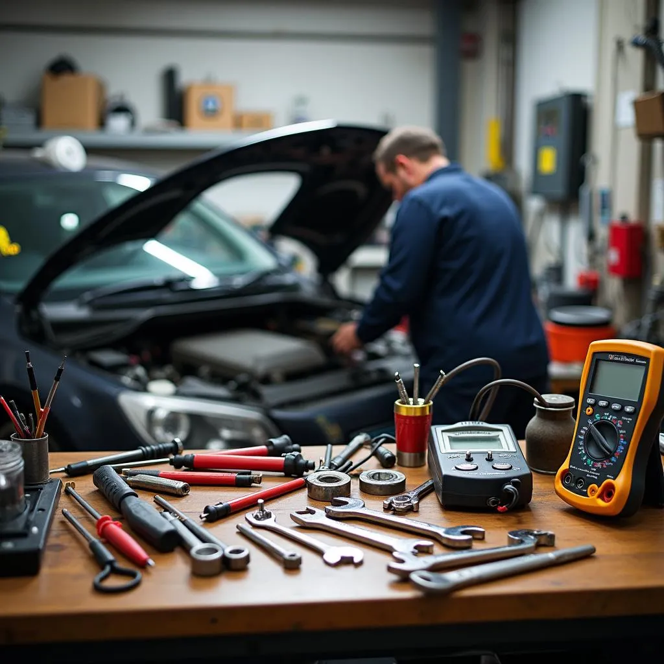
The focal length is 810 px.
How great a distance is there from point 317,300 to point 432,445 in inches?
71.5

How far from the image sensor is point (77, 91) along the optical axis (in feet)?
19.3

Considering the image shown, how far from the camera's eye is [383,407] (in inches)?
98.2

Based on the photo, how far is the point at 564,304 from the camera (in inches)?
164

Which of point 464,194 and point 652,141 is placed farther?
point 652,141

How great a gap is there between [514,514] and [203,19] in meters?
5.86

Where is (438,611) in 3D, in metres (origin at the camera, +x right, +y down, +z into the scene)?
(0.13, 0.35, 1.02)

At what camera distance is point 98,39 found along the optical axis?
20.4 feet

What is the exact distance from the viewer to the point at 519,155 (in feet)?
20.3

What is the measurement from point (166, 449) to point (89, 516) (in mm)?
285

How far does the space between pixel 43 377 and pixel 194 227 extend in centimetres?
128

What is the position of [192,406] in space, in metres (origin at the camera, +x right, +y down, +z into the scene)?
(-0.39, 0.21, 2.26)

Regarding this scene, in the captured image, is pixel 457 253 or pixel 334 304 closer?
pixel 457 253

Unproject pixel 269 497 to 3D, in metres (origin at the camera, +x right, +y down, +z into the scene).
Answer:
(-0.10, 0.27, 1.34)

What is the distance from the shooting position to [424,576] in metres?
1.04

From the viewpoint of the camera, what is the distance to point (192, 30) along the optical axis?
6297mm

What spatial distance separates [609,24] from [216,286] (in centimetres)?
246

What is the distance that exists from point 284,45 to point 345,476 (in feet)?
18.6

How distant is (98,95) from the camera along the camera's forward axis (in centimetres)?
600

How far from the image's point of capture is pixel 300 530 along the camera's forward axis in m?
1.21

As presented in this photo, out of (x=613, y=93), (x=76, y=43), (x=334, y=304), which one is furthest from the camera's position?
(x=76, y=43)

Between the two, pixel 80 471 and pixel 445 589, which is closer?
pixel 445 589

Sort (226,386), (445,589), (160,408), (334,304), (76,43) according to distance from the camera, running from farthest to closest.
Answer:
(76,43) > (334,304) > (226,386) > (160,408) > (445,589)
